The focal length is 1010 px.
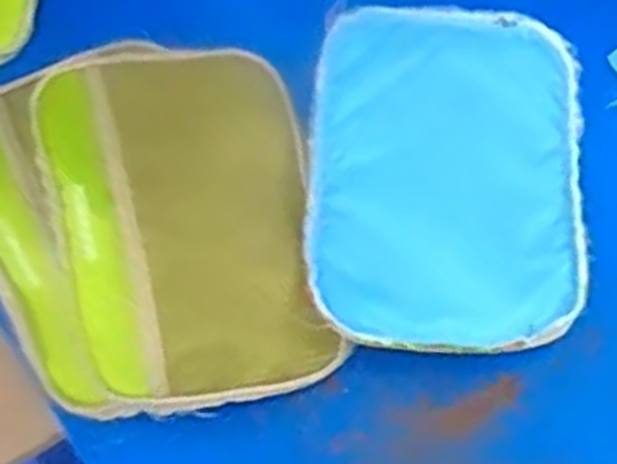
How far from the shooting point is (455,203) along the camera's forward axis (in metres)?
0.54

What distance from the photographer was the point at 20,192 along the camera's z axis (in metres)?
0.53

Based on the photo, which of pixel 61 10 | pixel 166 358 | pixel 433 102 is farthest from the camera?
pixel 61 10

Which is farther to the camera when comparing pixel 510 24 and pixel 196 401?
pixel 510 24

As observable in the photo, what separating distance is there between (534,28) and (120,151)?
239mm

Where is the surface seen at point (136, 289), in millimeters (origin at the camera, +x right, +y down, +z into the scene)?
(-82, 28, 496)

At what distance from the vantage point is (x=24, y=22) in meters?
0.58

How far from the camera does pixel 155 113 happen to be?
0.53 meters

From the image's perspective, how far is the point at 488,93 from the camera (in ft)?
1.84

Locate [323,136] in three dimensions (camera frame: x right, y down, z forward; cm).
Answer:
(0.8, -5.1, 54.5)

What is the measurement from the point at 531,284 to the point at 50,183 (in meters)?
0.25

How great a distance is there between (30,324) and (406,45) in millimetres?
249

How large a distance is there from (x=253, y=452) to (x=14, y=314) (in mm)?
141

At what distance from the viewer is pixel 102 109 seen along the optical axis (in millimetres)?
525

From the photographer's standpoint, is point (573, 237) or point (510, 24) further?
point (510, 24)

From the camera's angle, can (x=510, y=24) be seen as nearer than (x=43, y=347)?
No

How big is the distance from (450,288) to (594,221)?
9.3 centimetres

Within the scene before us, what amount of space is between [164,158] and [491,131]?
177 millimetres

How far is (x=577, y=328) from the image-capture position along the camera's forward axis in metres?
0.52

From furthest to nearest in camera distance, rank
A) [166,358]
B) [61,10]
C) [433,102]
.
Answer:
1. [61,10]
2. [433,102]
3. [166,358]

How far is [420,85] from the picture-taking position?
1.842 ft

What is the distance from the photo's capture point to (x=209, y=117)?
1.747 feet

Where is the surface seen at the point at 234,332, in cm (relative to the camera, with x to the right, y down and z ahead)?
(-3.6, 4.9, 49.4)
